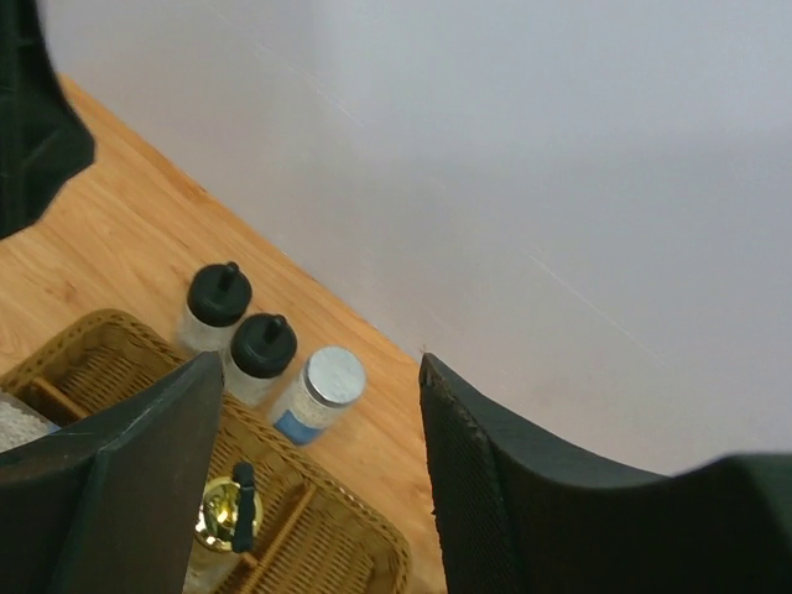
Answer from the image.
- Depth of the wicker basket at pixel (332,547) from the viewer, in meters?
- 0.530 meters
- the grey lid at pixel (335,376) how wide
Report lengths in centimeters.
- 5.5 centimeters
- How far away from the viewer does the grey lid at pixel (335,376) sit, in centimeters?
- 47.4 centimeters
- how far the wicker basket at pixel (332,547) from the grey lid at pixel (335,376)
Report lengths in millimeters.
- 188 millimeters
